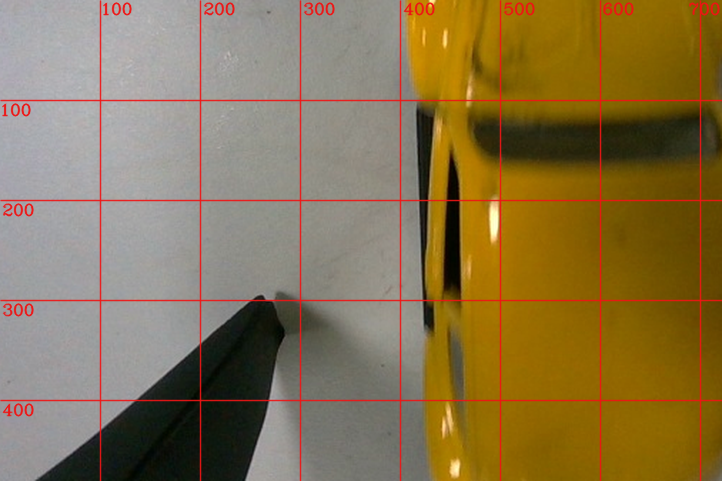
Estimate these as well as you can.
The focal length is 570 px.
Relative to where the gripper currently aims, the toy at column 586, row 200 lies 1 cm right and 3 cm up.
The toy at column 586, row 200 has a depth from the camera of 7 cm.
